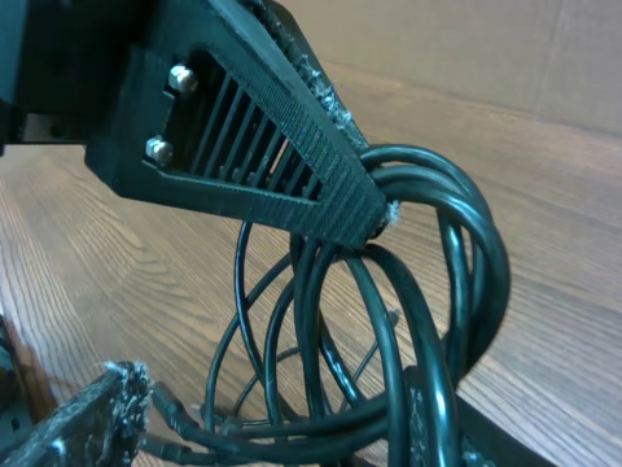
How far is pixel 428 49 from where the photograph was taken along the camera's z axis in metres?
0.710

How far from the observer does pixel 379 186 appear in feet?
0.352

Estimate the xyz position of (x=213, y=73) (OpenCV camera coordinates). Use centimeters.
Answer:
(-2.6, -4.2, 10.7)

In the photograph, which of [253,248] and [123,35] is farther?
[253,248]

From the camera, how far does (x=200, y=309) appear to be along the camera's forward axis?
1.609ft

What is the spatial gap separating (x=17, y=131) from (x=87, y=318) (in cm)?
46.9

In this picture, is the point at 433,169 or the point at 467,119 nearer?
the point at 433,169

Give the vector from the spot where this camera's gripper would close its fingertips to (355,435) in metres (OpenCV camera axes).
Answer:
(0.019, 0.018, 0.016)

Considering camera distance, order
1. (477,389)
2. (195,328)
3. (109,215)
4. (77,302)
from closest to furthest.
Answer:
1. (477,389)
2. (195,328)
3. (77,302)
4. (109,215)

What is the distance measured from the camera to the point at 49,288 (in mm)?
556

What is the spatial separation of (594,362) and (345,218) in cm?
38.0

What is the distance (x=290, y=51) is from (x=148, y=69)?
0.127 feet

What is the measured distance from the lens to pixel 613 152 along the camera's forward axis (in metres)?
0.557

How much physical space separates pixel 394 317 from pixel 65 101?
38.2cm

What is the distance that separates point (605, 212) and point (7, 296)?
771 millimetres

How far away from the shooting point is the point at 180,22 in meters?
0.100

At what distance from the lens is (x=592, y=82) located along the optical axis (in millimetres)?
566

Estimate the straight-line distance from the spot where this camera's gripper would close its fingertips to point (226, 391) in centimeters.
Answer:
35.0

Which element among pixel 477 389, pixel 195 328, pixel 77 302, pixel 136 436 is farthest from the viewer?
pixel 77 302

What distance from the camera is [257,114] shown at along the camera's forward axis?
10.8 cm

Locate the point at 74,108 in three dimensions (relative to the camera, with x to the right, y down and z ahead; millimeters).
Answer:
(-66, -35, 112)

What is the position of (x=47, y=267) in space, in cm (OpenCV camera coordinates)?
(-38.8, 5.1, 58.7)

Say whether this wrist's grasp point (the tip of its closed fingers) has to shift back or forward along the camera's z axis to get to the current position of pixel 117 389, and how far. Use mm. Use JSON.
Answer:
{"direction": "back", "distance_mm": 18}

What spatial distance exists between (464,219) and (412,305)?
0.023 metres

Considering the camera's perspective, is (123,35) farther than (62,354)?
No

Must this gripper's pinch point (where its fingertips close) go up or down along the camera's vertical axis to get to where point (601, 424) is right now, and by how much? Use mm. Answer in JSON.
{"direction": "down", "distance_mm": 116}

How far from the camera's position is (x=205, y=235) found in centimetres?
57.8
